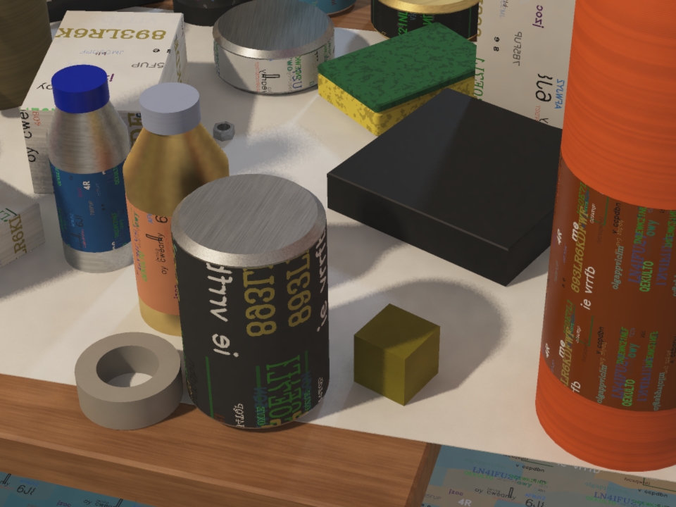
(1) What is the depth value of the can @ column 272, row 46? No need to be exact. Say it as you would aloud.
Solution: Thirty-seven inches
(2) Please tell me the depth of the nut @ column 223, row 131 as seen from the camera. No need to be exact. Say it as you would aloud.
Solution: Thirty-six inches
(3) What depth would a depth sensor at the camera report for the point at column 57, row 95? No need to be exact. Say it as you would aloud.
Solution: Thirty inches
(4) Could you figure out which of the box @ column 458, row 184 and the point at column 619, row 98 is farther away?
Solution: The box @ column 458, row 184
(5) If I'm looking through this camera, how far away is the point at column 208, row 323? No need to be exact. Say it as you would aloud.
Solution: Twenty-six inches
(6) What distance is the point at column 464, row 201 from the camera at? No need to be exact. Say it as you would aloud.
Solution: Thirty-two inches
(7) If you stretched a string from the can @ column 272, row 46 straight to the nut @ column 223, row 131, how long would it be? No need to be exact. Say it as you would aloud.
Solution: Three inches
